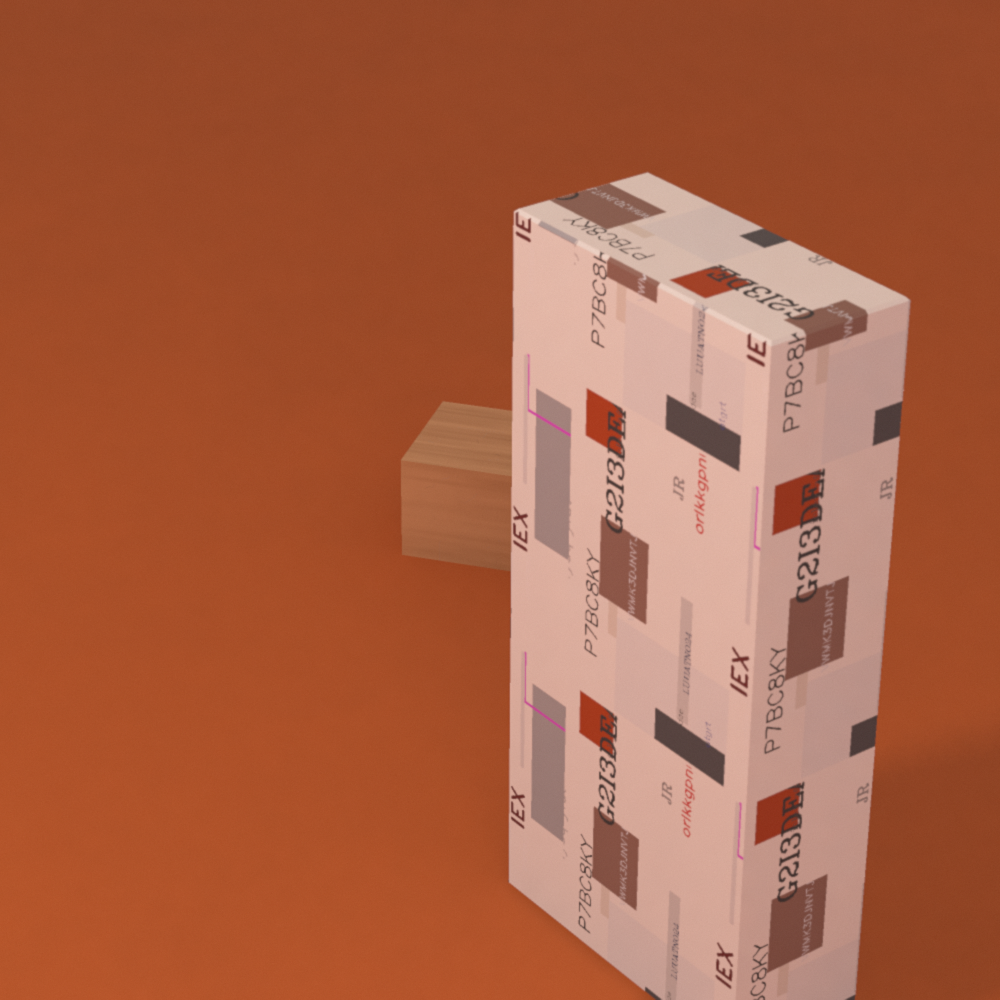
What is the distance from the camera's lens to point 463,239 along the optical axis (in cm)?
110.3

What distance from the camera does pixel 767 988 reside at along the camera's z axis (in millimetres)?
670

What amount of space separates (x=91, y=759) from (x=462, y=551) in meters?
0.148

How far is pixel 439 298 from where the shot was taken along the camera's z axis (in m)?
1.055

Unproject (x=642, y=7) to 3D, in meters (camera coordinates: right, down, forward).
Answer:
(0.067, -0.230, 1.346)

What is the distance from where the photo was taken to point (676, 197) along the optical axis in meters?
0.653

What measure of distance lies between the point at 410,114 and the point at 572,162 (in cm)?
8.7

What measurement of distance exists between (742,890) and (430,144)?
0.595 metres

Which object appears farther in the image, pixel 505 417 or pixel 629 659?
pixel 505 417

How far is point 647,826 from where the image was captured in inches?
26.55

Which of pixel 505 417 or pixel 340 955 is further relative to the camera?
pixel 505 417

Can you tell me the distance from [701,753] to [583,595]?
4.8cm

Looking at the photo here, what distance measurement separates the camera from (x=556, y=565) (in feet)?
2.213

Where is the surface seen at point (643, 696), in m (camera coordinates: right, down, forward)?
(0.033, 0.045, 0.660)

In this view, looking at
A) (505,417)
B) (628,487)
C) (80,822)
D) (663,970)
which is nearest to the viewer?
(628,487)

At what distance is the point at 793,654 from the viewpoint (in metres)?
0.628

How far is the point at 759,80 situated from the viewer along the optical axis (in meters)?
1.260

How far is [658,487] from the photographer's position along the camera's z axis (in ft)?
2.073

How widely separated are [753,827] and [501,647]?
8.06 inches

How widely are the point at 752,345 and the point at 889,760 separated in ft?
0.749

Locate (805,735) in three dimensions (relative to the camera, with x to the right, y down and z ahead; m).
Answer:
(0.068, 0.053, 0.642)

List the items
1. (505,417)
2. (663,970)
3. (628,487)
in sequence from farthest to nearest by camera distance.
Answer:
(505,417)
(663,970)
(628,487)

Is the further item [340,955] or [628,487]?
[340,955]
